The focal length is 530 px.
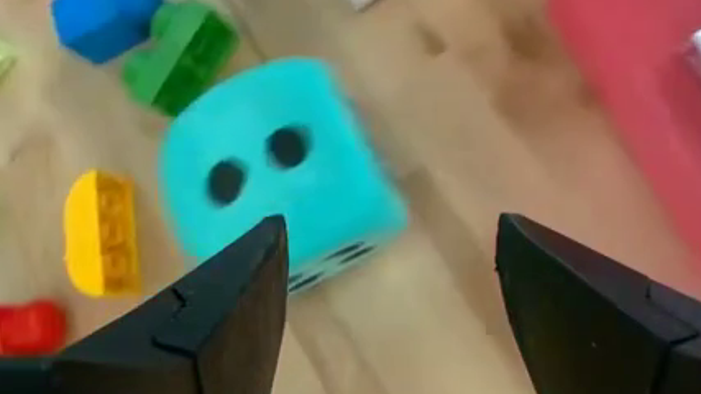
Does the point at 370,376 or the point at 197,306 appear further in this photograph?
the point at 370,376

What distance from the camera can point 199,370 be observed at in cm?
6.1

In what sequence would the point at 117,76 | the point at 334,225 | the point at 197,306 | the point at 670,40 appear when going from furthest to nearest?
the point at 117,76 > the point at 670,40 > the point at 334,225 > the point at 197,306

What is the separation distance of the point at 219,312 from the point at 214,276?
11 mm

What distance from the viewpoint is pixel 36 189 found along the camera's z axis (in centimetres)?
32.0

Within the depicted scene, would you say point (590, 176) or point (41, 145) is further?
point (41, 145)

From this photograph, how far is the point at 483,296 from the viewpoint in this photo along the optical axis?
25.4 centimetres

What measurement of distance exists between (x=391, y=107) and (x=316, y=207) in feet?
0.335

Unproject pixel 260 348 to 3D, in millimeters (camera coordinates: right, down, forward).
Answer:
(-14, 23, 85)

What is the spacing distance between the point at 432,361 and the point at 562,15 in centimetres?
18.2

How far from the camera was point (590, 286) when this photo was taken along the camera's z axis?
0.074 metres

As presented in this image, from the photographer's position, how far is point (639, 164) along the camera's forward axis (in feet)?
0.806

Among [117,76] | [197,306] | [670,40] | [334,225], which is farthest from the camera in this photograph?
[117,76]

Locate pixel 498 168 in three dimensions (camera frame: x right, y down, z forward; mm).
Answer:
(72, -14, 261)

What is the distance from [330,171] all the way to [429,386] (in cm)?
12.1

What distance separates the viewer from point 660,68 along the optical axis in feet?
0.814

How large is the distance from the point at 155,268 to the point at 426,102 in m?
0.170

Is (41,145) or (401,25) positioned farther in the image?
(41,145)

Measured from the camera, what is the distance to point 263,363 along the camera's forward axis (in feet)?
0.289

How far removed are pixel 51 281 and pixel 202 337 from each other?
0.290m

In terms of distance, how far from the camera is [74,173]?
1.036ft

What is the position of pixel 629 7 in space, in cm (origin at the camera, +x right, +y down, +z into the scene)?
(13.8, -9.4, 25.6)

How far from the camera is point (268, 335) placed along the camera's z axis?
0.091m
